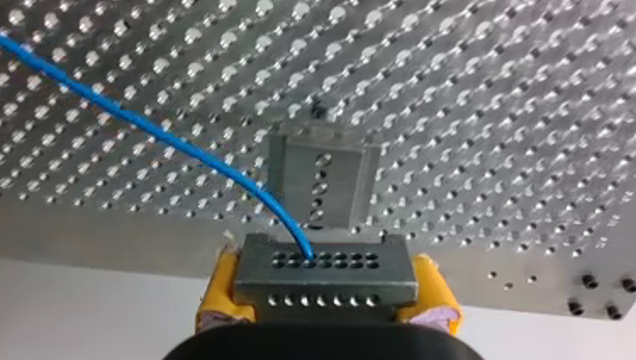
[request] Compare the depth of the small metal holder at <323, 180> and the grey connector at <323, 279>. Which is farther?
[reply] The small metal holder is further away.
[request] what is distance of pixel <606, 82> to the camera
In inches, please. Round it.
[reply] Its depth is about 12 in.
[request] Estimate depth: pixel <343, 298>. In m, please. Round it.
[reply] I'd estimate 0.11 m.
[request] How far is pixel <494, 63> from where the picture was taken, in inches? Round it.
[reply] Roughly 11 in from the viewpoint.
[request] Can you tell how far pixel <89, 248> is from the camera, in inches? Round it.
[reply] 15 in, roughly.
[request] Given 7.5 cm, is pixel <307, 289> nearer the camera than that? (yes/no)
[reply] No.
